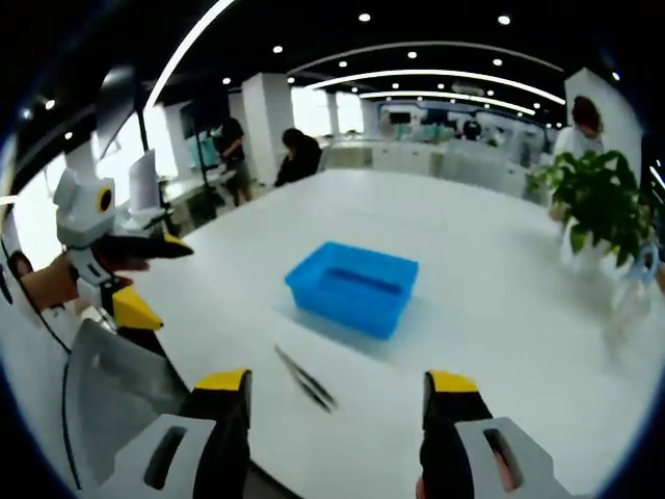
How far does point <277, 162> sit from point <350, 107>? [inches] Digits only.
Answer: 118.7
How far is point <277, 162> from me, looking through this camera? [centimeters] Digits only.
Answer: 354.3
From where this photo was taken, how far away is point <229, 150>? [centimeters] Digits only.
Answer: 197.5
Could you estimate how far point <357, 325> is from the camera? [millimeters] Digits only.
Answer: 287
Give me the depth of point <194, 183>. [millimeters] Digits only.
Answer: 1977
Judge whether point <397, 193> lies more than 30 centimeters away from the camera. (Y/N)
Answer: Y.
